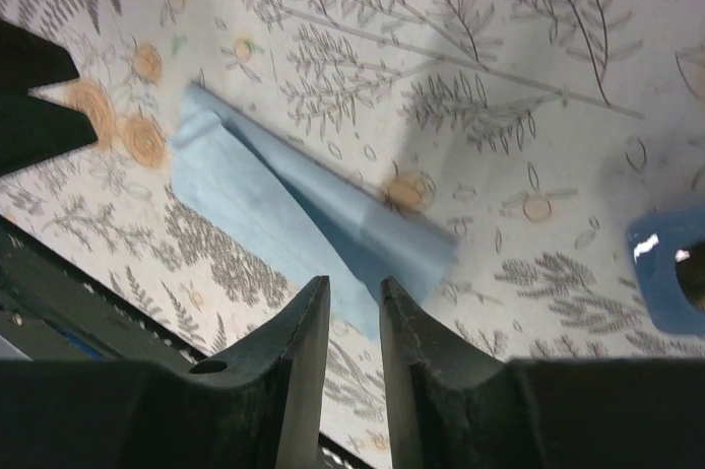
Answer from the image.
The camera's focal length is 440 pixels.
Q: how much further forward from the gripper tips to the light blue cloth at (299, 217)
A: around 50 mm
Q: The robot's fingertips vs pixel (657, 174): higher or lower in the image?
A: lower
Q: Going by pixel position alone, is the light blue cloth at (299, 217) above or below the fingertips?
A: above
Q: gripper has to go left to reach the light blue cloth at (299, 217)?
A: yep
